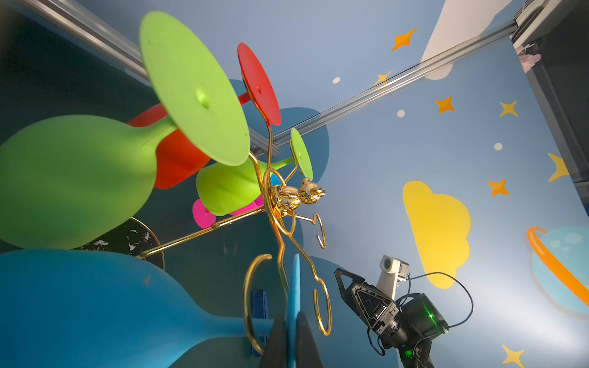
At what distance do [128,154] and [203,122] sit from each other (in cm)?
6.4

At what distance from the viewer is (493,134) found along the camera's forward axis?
25.75 inches

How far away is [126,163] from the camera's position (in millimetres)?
132

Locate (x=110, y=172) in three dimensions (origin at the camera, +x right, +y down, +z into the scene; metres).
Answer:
(-0.112, -0.019, 0.129)

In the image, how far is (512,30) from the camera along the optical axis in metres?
0.623

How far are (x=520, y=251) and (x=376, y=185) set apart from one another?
450 mm

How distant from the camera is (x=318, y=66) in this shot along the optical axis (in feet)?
1.873

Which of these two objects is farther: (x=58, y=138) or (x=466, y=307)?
(x=466, y=307)

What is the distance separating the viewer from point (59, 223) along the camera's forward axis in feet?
0.420

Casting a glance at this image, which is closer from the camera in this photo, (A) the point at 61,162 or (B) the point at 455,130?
(A) the point at 61,162

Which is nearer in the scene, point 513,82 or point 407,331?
point 407,331

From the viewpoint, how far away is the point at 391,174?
754 millimetres

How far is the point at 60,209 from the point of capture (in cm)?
12.5

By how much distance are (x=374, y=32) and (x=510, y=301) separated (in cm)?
83.6

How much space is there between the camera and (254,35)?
0.430 meters

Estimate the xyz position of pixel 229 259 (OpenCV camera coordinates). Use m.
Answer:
(-0.161, 0.136, 0.546)

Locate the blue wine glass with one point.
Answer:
[95, 303]

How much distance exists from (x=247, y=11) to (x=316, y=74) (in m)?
0.268
